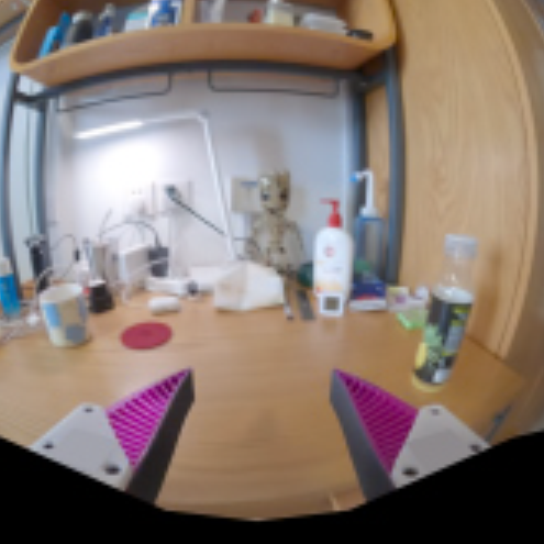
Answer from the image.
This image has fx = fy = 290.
Question: Can you see whether pixel (x=176, y=476) or pixel (x=331, y=196) is farther from the camera?
Answer: pixel (x=331, y=196)

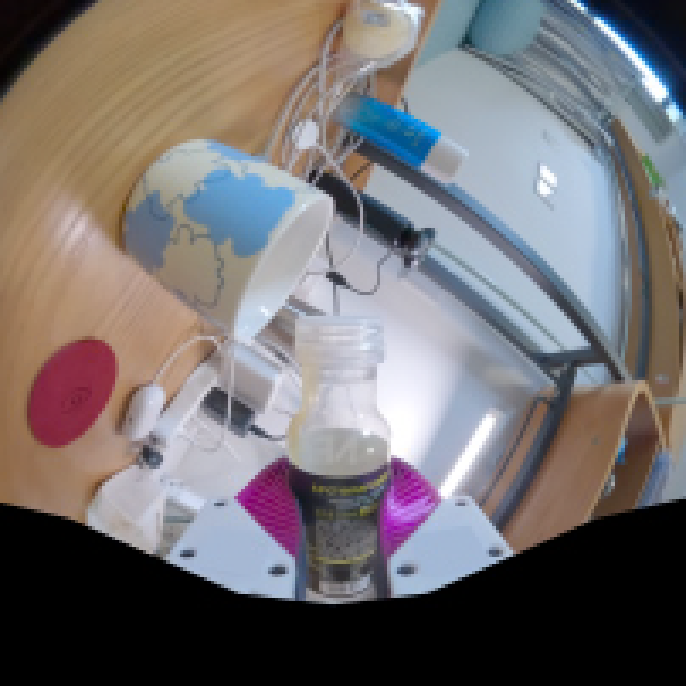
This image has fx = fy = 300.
Question: Can you see whether pixel (x=565, y=388) or pixel (x=222, y=195) is farther from the camera?
Answer: pixel (x=565, y=388)

